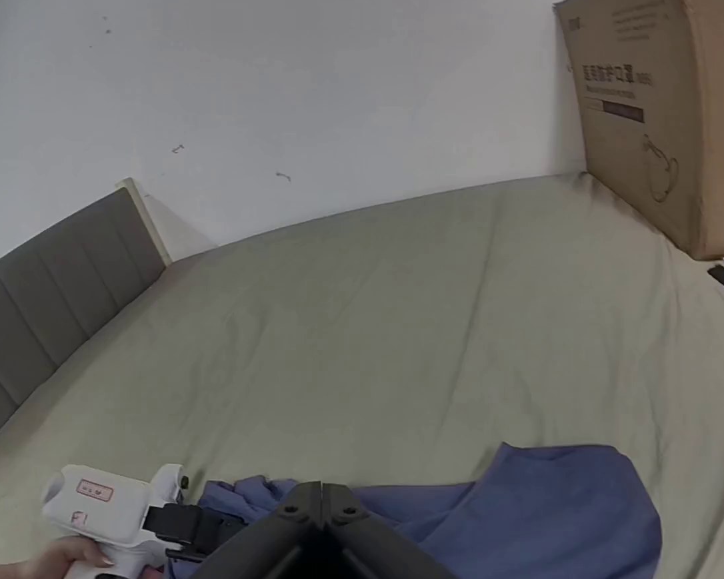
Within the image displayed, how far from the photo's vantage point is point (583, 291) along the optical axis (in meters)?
0.502

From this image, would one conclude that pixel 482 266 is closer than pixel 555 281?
No

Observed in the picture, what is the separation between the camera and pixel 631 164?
69.0 cm

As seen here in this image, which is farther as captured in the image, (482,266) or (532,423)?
(482,266)

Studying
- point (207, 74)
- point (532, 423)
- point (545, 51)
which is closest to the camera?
point (532, 423)

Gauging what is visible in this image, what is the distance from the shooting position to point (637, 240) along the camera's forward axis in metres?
0.589

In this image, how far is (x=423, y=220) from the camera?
0.924 m

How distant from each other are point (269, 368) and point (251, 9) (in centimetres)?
105.5

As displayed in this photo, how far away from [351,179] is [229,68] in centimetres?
52.9

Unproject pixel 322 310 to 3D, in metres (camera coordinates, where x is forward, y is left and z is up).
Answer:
(0.659, 0.069, -0.036)

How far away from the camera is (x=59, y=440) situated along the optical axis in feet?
1.653

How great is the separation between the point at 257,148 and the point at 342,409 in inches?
38.96

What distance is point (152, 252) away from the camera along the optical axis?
129.6cm

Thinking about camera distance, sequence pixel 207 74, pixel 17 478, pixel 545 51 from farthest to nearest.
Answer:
pixel 207 74
pixel 545 51
pixel 17 478

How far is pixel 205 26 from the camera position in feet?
3.120

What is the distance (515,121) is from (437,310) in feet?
2.476

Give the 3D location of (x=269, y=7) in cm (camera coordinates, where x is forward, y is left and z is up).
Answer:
(91.2, 24.4, 84.7)

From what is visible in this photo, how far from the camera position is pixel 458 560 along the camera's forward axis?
0.237 meters

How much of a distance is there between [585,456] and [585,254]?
415 millimetres

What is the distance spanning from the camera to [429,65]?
95.5 cm

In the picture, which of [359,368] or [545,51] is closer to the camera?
[359,368]

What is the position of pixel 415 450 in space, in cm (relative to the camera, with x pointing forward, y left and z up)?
(35.1, -5.6, -15.7)

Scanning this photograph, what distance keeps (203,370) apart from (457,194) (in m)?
0.814
